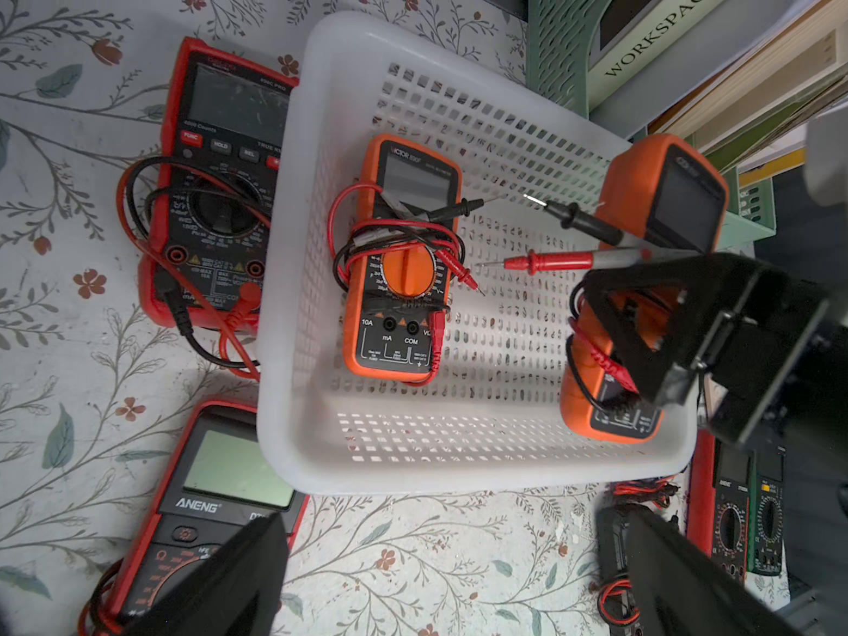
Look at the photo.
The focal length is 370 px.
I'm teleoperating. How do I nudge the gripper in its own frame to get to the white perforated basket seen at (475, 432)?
0.8 in to the right / 4.5 in down / 6.5 in forward
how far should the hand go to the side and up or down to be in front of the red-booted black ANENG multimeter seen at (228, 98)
5.7 in to the left / 4.1 in up
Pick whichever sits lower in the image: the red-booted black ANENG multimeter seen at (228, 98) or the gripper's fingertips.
The gripper's fingertips
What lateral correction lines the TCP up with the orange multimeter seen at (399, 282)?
1.6 in to the left
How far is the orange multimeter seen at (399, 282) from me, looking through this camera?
About 11.0 in
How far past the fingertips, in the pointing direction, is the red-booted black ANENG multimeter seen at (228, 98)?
About 8.3 in
